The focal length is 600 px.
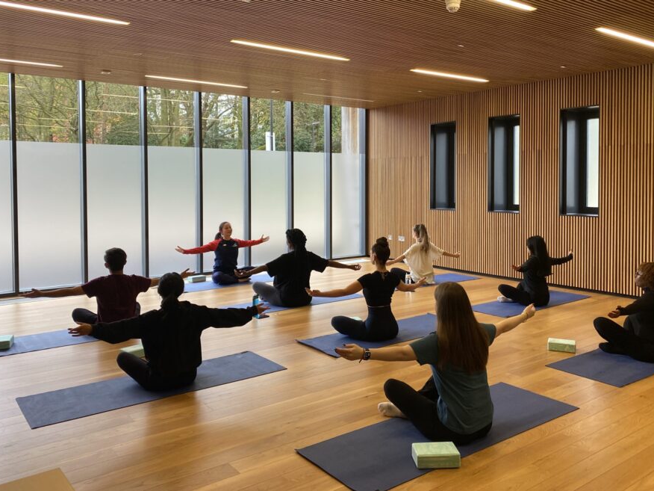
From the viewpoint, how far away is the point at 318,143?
11.0m

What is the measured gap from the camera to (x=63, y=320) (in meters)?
6.59

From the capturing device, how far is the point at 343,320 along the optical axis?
18.0 feet

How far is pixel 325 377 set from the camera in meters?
4.51

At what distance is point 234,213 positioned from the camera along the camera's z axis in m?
10.0

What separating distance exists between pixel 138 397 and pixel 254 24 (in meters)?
3.33

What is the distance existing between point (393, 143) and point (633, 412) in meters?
7.94

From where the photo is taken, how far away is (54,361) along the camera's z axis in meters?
5.06

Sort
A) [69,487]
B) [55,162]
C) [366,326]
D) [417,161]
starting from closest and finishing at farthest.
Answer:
[69,487] < [366,326] < [55,162] < [417,161]

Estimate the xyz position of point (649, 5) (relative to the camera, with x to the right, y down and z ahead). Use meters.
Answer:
(2.58, -1.92, 4.75)

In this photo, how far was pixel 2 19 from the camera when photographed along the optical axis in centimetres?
528

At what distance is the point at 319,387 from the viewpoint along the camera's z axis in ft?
14.1

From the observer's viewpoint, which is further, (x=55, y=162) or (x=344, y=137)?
(x=344, y=137)

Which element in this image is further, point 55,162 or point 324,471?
point 55,162

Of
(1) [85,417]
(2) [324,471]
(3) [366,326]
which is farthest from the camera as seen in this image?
(3) [366,326]

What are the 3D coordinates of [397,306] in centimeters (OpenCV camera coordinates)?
(85, 72, 718)

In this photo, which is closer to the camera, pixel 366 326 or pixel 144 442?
pixel 144 442

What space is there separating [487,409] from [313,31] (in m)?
3.86

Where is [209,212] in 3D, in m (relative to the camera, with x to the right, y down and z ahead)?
(-1.90, -0.53, 9.78)

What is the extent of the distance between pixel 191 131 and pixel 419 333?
5506 mm

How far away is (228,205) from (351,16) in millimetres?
5323

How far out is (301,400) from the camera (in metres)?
4.04

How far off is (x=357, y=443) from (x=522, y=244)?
20.7ft
